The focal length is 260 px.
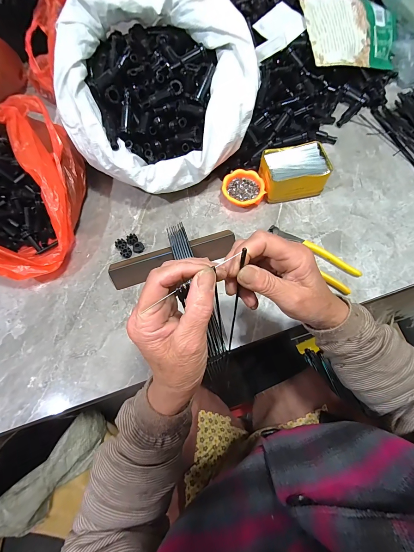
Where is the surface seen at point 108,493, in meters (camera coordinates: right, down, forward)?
(-0.099, 0.218, 0.263)

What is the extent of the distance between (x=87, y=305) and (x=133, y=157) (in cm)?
25.5

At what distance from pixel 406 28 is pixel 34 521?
139.4 centimetres

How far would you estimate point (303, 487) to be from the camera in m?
0.25

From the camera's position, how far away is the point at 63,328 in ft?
1.39

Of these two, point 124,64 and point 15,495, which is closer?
point 124,64

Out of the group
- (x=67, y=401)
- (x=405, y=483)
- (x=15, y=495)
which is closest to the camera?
(x=405, y=483)

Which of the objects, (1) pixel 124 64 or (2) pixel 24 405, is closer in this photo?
(2) pixel 24 405

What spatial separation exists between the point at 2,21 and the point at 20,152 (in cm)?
49.7

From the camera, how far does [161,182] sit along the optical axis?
45.4 cm

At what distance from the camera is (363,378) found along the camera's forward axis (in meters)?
0.32

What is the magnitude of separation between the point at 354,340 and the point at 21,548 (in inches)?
61.40

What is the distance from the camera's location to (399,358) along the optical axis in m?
0.31

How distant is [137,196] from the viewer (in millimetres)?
518

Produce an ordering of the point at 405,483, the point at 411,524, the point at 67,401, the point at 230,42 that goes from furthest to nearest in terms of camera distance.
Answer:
1. the point at 230,42
2. the point at 67,401
3. the point at 405,483
4. the point at 411,524

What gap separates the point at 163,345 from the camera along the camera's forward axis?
0.21 metres

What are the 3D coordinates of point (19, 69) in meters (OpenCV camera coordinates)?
(-0.451, -0.497, 0.630)

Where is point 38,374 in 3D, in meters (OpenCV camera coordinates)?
(-0.258, 0.150, 0.399)

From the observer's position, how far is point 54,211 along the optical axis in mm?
413

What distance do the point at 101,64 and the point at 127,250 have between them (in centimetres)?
32.6

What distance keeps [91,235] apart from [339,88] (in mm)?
632

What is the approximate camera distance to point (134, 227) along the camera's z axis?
49.1cm

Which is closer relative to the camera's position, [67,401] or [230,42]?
[67,401]
